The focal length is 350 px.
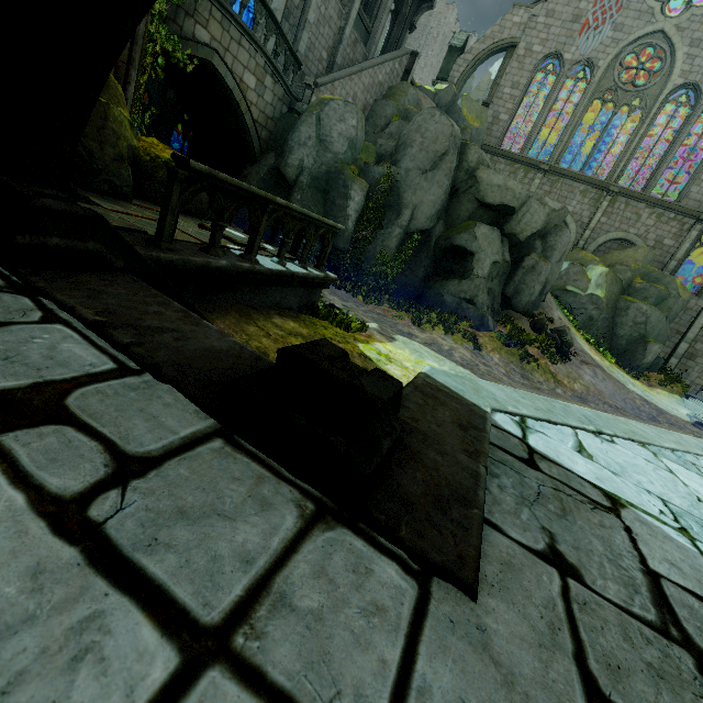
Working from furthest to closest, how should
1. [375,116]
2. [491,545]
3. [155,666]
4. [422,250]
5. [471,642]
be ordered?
[375,116] → [422,250] → [491,545] → [471,642] → [155,666]

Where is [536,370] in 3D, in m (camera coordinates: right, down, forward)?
(7.76, 0.81, 14.73)

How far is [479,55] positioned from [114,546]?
36552 mm

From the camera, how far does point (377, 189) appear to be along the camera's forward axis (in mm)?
15148

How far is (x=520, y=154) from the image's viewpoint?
26625mm

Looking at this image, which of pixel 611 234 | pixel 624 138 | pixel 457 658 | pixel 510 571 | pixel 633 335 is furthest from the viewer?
pixel 624 138

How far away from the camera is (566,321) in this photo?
20.4 meters

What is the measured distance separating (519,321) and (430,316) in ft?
19.5

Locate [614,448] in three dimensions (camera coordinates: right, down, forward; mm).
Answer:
(2769, 1023, 3699)

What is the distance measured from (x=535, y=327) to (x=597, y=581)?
698 inches

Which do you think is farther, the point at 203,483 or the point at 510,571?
the point at 510,571

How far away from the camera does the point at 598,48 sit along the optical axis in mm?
24422

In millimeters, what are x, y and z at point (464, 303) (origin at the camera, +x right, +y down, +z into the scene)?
(4930, -2092, 15391)

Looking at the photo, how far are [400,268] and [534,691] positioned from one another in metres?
16.5

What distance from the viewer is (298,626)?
0.92m

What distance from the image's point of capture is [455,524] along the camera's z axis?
148 centimetres

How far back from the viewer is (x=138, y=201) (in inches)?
219

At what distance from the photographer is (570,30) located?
24844 millimetres

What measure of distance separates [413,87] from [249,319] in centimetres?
2322

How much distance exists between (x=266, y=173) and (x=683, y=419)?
22.7 metres

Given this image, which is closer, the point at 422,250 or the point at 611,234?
the point at 422,250

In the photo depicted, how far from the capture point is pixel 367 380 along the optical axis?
155cm

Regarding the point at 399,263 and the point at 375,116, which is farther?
the point at 375,116
